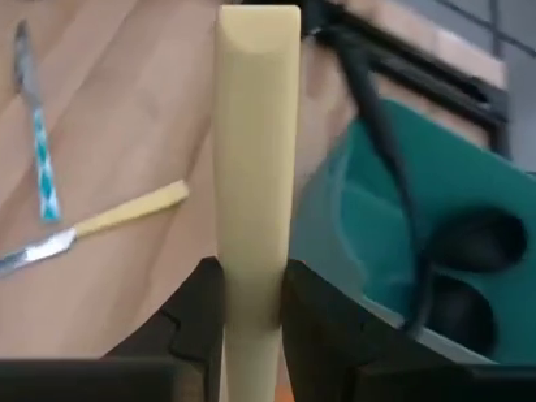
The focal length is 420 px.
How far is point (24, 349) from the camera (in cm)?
31.8
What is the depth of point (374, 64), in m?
0.58
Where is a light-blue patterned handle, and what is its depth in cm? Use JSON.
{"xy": [50, 207], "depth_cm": 35.7}
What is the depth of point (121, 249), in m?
0.37
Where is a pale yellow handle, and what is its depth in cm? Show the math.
Location: (172, 194)
Edges: (76, 234), (186, 188)
Size in pixels = √((186 - 76)² + (234 - 188)²) = 119 px
Physical size ≈ 10.8 cm
Distance from the camera = focal length × physical size / size in pixels = 420 × 10.8 / 119 = 38.1 cm
